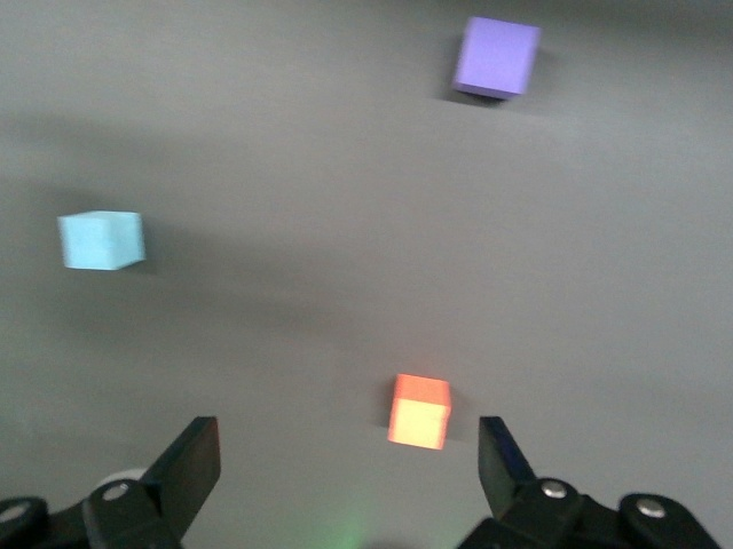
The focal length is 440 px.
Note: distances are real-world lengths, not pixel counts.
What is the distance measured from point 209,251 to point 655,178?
1.753ft

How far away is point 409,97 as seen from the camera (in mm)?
492

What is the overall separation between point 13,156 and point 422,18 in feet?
1.753

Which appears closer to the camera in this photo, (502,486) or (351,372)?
(502,486)

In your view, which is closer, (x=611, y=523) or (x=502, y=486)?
(x=611, y=523)

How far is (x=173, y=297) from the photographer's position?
0.591m

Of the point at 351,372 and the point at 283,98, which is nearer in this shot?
the point at 283,98

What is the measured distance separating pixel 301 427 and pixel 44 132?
1.665ft

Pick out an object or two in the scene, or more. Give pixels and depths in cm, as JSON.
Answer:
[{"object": "orange block", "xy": [419, 410], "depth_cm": 53.1}, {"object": "purple block", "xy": [496, 54], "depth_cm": 42.0}]

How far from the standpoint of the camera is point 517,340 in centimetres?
55.4

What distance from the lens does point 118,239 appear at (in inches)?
21.27

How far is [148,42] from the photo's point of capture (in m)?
0.506

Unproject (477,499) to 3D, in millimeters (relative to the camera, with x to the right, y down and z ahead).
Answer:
(152, 317, 625)

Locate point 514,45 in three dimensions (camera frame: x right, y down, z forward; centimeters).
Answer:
(13.7, -21.8, 41.5)

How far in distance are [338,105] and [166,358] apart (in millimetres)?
413

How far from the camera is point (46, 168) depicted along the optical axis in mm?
562

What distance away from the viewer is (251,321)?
23.12 inches

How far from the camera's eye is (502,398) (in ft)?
1.896
